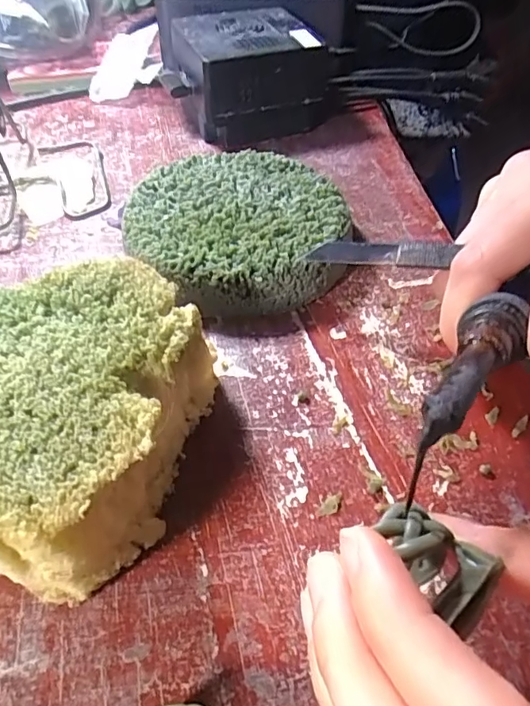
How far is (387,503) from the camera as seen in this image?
0.532 ft

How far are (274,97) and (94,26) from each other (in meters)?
0.190

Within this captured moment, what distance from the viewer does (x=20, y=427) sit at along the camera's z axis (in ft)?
0.426

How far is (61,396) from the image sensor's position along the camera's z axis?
0.136 meters

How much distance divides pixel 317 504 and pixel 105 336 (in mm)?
85

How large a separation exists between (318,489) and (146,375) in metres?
0.067

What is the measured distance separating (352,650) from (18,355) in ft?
0.388

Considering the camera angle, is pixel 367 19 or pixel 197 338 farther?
pixel 367 19

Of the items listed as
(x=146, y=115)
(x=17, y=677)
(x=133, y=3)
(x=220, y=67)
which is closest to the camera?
(x=17, y=677)

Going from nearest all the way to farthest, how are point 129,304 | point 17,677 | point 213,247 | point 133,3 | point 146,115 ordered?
point 17,677 → point 129,304 → point 213,247 → point 146,115 → point 133,3

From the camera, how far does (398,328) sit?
0.214 metres

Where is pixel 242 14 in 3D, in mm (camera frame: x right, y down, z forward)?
(-14, -212, 321)

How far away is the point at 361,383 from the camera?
195 millimetres

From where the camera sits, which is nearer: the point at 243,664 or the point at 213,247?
the point at 243,664

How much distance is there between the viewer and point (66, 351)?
0.147 meters

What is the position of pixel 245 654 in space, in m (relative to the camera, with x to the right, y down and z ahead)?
(-0.005, 0.081, 0.133)

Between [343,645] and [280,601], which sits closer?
[343,645]

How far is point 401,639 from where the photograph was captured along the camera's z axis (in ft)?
0.277

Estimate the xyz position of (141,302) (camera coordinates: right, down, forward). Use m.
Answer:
(-0.040, -0.016, 0.163)

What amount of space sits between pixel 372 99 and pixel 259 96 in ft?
0.339

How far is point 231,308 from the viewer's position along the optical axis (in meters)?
0.210

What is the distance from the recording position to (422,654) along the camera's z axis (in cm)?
8.2

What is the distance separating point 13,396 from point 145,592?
0.220ft
